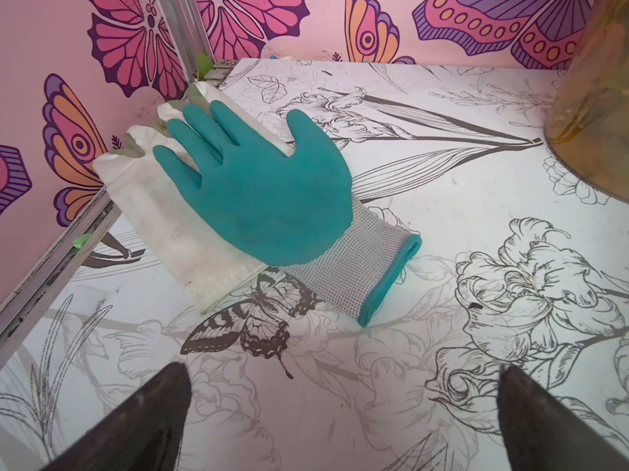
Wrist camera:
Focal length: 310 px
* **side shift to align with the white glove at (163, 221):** 13cm left
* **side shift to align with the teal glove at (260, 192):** 6cm left
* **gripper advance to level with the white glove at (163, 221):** 13cm
